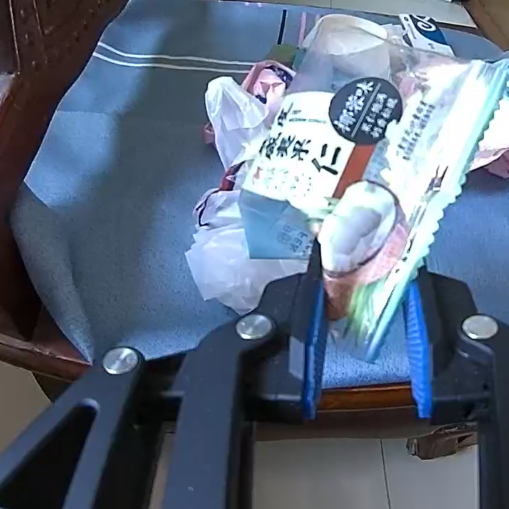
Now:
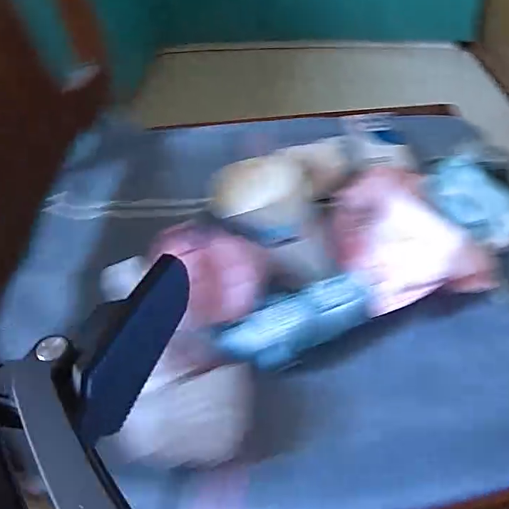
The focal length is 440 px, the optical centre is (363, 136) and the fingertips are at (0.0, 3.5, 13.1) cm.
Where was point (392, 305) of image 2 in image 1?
[461, 165]
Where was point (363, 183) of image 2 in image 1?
[425, 62]
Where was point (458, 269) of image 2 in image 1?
out of view
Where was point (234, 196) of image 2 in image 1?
[330, 40]
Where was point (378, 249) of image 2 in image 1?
[448, 114]
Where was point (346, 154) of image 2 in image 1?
[406, 38]
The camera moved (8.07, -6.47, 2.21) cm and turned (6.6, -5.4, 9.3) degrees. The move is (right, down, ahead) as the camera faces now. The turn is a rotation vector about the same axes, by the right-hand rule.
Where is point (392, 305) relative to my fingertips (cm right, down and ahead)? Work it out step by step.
In image 1: (461, 165)
Lens distortion: small
Without the rotation = (461, 165) rotated by (-6.6, 5.4, -9.3) degrees = (515, 197)
Parallax in x = 515 - 392 = 123 px
Pixels from centre = 515 - 363 = 152 px
Depth = (focal length · move right - pixels from centre · move ahead) / parallax = (440 · 8.07 - 152 · 2.21) / 123 = (3550.8 - 335.92) / 123 = 3214.88 / 123 = 26.1 cm
Right of the camera ≈ 1.8 cm
Down from the camera ≈ 10.6 cm
Offset = (right, down, depth) - fingertips = (1.8, 10.6, 26.1) - (0.0, 3.5, 13.1) = (1.8, 7.1, 13.0) cm
Between the fingers? no
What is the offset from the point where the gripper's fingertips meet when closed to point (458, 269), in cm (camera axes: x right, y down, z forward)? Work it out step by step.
In image 1: out of view, so can't triangulate
Estimated depth ≈ 25.4 cm
Right of the camera ≈ 5.8 cm
Down from the camera ≈ 8.0 cm
Offset = (right, down, depth) - fingertips = (5.8, 8.0, 25.4) - (0.0, 3.5, 13.1) = (5.8, 4.5, 12.3) cm
Between the fingers? no
